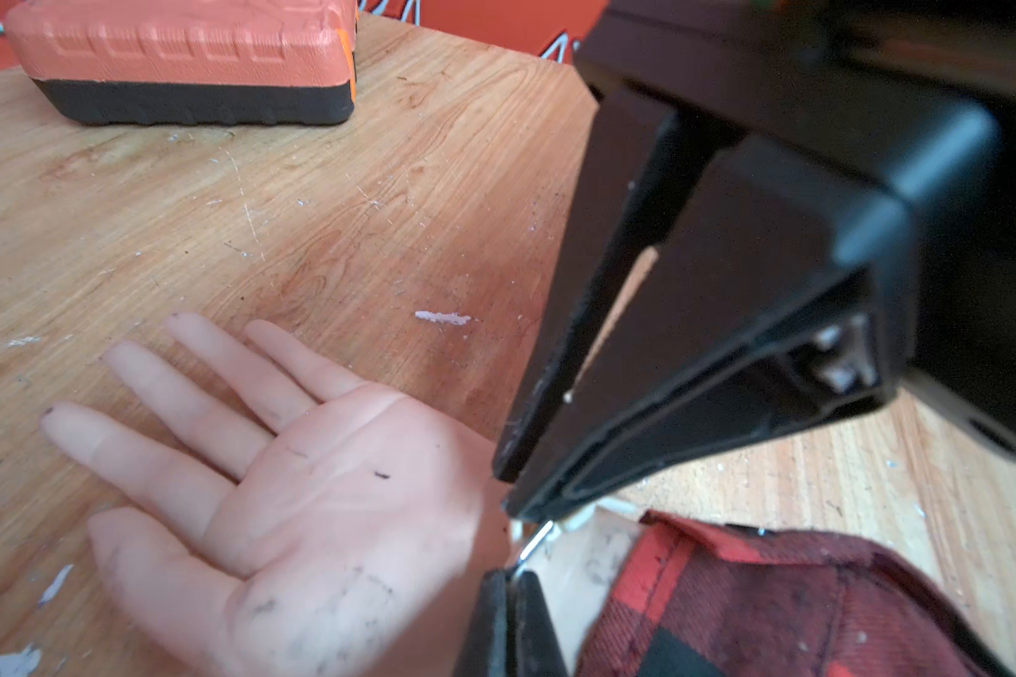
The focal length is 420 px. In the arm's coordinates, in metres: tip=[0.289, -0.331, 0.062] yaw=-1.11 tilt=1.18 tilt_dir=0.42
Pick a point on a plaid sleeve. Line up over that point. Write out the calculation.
Plaid sleeve: at (838, 661)
Spot straight below the gripper: (499, 632)
Offset right in the image ≈ 0.072 m
Offset up in the image ≈ -0.012 m
Image right, in the arm's axes = (cos(yaw), sin(yaw)) = (cos(-1.11), sin(-1.11)) = (0.445, -0.896)
Image up, in the arm's axes = (-sin(yaw), cos(yaw)) = (0.896, 0.445)
Move = offset right × image right + offset up × image up = 0.072 × (0.445, -0.896) + (-0.012) × (0.896, 0.445) = (0.021, -0.070) m
Target = tip + move = (0.289, -0.331) + (0.021, -0.070) = (0.310, -0.401) m
Length of the move = √(0.021² + (-0.070)²) = 0.073 m
Already lined up (within 0.02 m)? 0.073 ≥ 0.02, so no
